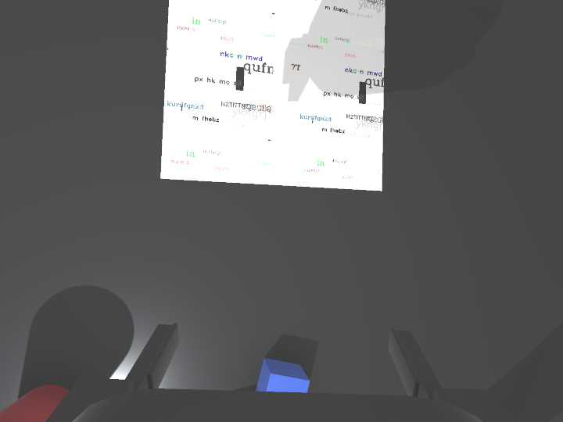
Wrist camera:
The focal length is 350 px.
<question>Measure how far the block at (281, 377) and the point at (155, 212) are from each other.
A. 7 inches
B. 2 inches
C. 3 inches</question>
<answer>A.</answer>
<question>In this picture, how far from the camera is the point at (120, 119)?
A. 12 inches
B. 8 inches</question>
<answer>A.</answer>
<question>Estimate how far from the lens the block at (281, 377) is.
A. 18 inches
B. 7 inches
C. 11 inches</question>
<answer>C.</answer>
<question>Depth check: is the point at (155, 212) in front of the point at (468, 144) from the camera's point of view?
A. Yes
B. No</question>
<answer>A.</answer>
